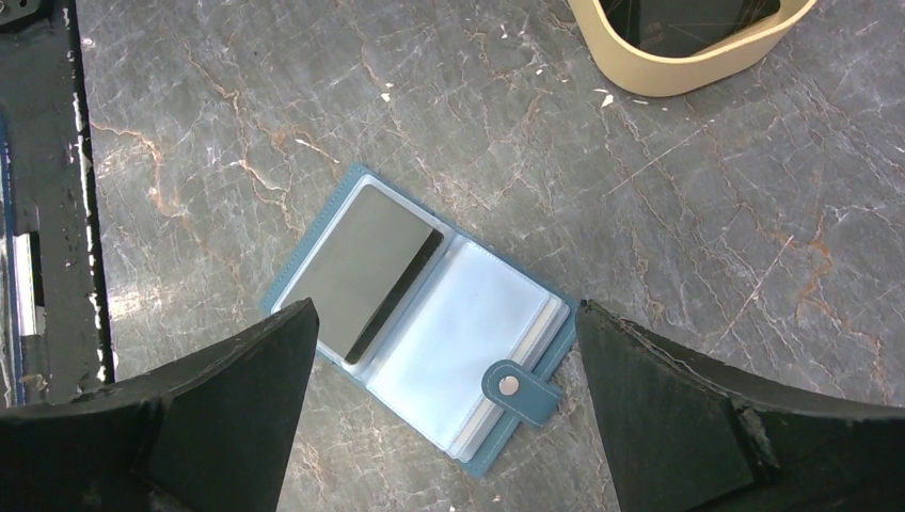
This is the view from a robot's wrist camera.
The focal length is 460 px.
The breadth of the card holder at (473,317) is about 97mm.
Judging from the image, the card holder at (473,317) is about 165mm long.
